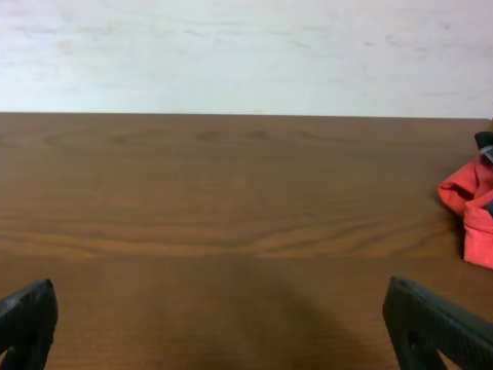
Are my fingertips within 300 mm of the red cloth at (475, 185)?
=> Nope.
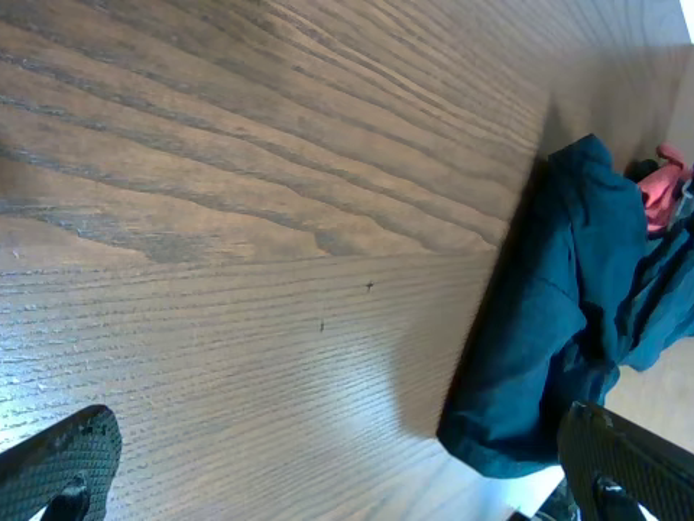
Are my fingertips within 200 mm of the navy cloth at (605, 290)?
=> Nope.
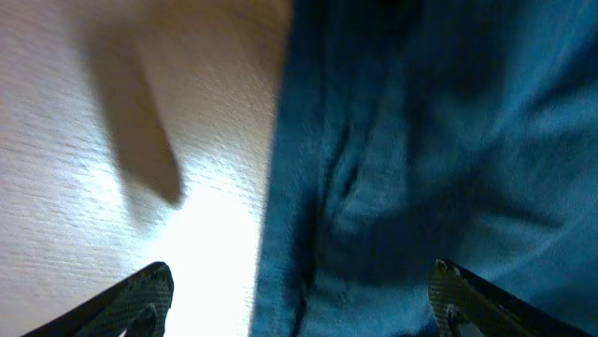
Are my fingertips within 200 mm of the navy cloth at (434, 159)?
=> Yep.
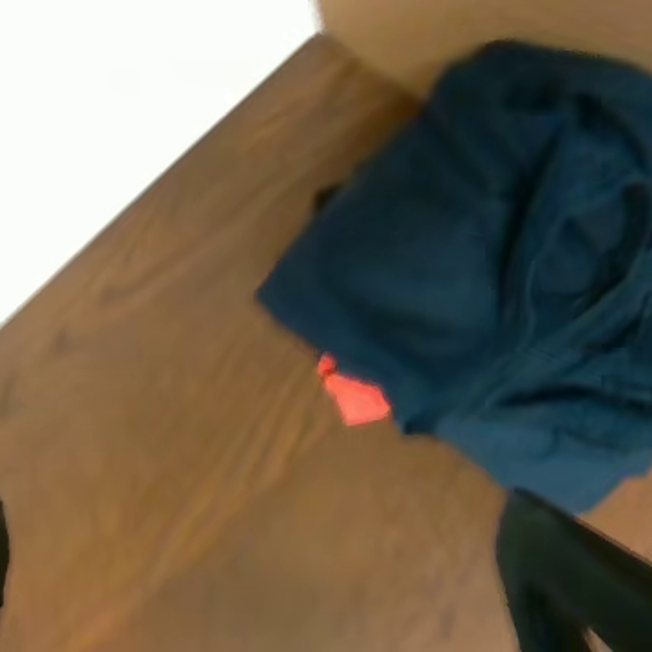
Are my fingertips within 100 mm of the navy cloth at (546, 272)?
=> Nope.
